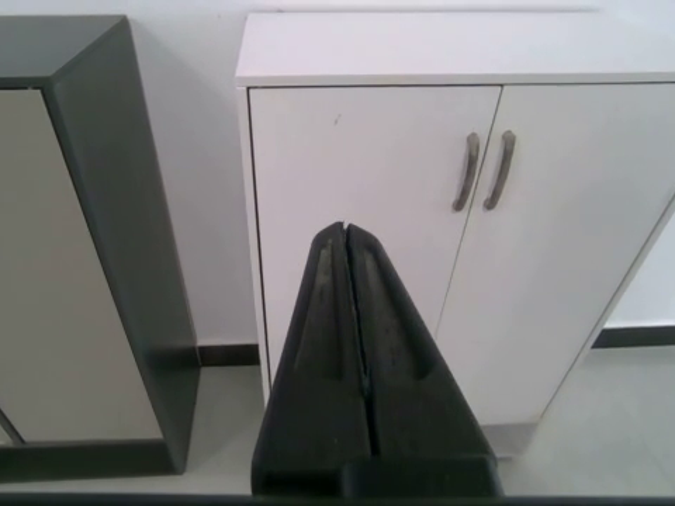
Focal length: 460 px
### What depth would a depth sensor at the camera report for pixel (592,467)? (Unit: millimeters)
993 mm

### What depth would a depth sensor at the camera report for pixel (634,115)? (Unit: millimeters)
508 mm

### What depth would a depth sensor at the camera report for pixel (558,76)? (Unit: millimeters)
471 mm

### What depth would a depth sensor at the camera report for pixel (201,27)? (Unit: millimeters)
653 mm

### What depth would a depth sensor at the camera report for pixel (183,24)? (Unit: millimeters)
648 mm

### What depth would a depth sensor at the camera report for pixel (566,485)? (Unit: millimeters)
955 mm

